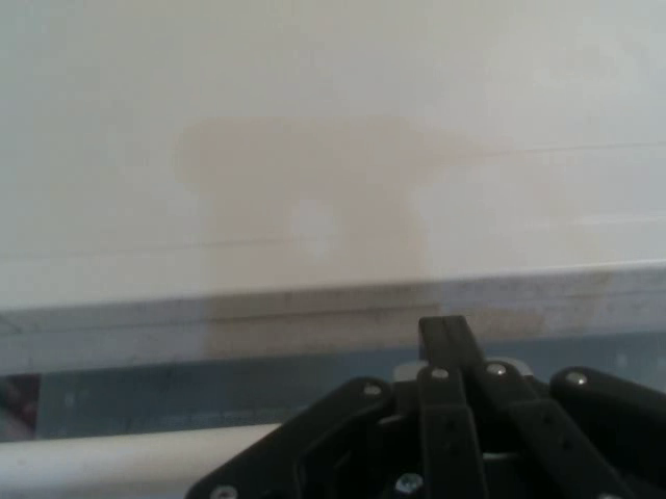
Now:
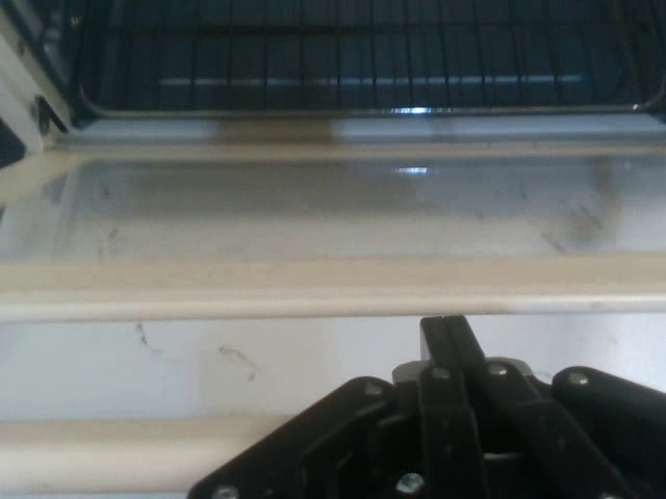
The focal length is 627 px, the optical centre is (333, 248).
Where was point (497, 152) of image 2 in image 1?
hidden
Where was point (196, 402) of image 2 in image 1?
out of view
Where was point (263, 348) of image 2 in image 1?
out of view
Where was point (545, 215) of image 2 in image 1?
out of view
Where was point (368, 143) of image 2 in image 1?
hidden
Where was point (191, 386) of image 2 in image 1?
out of view
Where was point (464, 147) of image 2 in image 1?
hidden
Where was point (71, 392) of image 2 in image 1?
out of view
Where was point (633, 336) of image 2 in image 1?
out of view
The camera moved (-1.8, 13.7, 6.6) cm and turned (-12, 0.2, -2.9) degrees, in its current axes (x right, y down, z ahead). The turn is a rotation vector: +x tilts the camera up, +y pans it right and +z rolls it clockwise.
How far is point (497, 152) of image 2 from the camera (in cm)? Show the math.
Same point in image 1: hidden, so can't triangulate
Estimated depth ≈ 42.0 cm
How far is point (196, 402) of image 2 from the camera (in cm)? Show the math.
Same point in image 1: out of view, so can't triangulate
Estimated depth ≈ 37.7 cm
